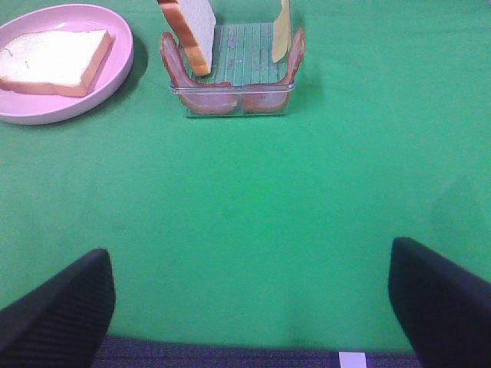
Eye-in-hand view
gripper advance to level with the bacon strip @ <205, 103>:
31.7cm.
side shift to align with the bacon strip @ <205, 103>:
Left by 3.8cm.
